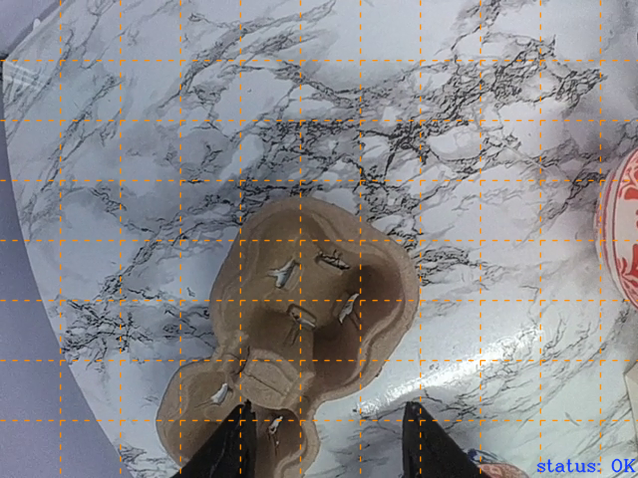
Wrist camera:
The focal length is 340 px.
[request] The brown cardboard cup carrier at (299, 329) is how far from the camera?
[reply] About 21 centimeters.
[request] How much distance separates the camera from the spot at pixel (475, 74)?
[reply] Somewhere near 20 centimeters.
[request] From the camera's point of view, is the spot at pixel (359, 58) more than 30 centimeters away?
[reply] No
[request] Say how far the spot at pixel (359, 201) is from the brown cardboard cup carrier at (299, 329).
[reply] About 9 centimeters.
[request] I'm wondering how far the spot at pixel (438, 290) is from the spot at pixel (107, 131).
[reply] Looks like 28 centimeters.
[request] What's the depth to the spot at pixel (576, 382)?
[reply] 21 centimeters.
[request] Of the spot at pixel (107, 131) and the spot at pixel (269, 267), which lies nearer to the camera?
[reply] The spot at pixel (269, 267) sits closer.
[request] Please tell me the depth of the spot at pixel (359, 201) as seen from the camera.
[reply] I'd estimate 21 centimeters.
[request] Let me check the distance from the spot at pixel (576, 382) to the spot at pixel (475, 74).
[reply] Looks like 25 centimeters.
